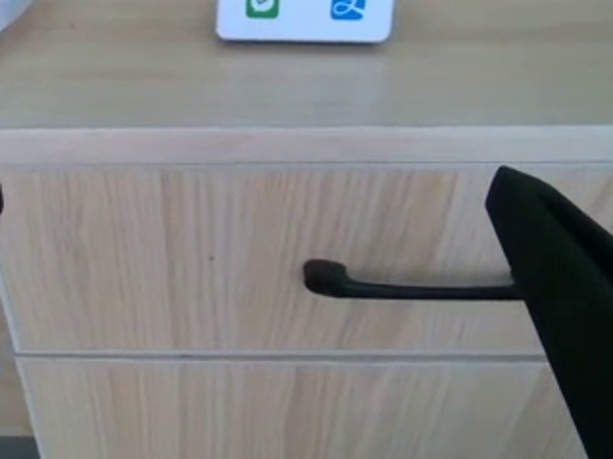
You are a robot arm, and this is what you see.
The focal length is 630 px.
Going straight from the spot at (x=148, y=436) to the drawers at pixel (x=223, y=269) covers 150 millimeters.
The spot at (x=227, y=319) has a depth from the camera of 323 millimeters.
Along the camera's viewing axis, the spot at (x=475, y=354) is 362 millimeters out.
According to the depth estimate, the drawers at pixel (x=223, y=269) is 301 millimeters from the camera.
